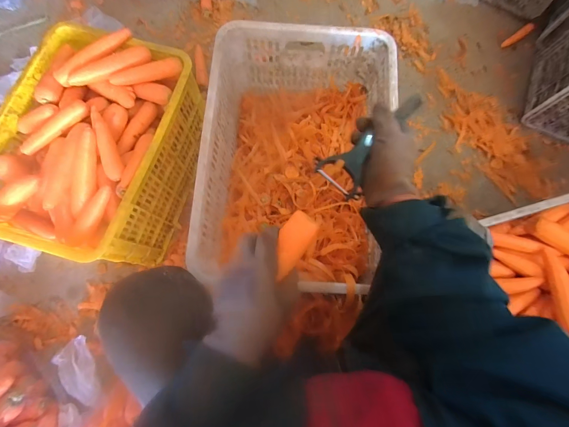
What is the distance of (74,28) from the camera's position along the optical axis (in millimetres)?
729

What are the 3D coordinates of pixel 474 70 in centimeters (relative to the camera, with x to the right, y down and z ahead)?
(74.9, -56.3, 110.0)

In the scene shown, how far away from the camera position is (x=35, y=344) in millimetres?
805

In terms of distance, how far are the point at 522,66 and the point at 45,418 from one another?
195.3 centimetres

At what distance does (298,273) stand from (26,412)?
0.748 meters

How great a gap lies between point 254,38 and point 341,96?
307mm

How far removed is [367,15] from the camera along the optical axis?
1164 millimetres

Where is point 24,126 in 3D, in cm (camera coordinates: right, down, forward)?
(-62.2, -20.8, 66.7)

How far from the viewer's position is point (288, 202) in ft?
2.523

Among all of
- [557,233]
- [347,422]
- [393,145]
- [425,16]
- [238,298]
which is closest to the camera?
[347,422]

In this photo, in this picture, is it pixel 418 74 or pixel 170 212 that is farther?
pixel 418 74

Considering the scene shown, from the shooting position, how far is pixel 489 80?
108.6cm

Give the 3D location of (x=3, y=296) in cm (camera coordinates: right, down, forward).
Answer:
(-85.2, 25.1, 84.4)

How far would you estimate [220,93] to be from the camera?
0.678m

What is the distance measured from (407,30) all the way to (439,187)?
69.2 centimetres

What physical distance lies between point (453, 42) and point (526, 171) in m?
0.619

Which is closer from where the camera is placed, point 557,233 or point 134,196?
point 134,196

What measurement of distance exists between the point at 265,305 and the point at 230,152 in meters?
0.628

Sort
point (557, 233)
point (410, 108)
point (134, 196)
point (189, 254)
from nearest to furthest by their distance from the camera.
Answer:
point (410, 108)
point (189, 254)
point (134, 196)
point (557, 233)

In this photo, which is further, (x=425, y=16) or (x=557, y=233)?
(x=425, y=16)

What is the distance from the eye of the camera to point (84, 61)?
0.666 m

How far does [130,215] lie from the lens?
645 mm

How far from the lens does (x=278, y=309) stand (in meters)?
0.294
